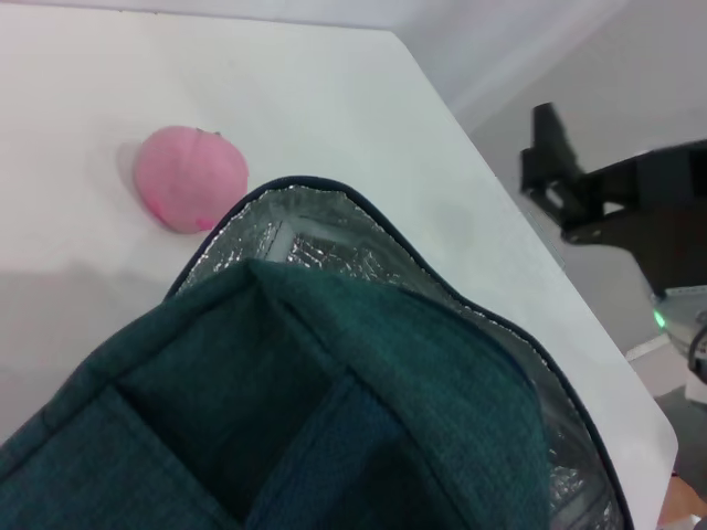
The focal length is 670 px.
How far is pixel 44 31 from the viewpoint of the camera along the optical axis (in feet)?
1.364

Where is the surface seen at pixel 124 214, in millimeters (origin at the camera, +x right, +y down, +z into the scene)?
(-125, -30, 383)

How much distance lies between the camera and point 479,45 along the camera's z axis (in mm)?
1028

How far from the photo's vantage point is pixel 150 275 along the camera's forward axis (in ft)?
1.225

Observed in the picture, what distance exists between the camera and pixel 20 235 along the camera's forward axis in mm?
332

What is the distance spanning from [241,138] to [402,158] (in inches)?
8.26

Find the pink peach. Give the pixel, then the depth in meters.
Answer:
[190,179], 0.392 meters

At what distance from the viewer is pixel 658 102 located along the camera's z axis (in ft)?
4.580

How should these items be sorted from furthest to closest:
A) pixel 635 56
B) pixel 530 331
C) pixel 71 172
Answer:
pixel 635 56, pixel 530 331, pixel 71 172

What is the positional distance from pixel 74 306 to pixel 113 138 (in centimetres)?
12.4

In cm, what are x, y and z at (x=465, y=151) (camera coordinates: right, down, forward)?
(13.7, -13.4, 77.5)

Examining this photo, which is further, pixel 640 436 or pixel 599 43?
pixel 599 43

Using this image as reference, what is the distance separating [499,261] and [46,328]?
18.67 inches

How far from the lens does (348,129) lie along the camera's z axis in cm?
61.5

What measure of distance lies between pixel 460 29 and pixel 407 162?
347 millimetres

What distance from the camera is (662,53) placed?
4.482 feet

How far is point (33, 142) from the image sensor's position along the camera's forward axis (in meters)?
0.367

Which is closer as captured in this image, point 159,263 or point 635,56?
point 159,263
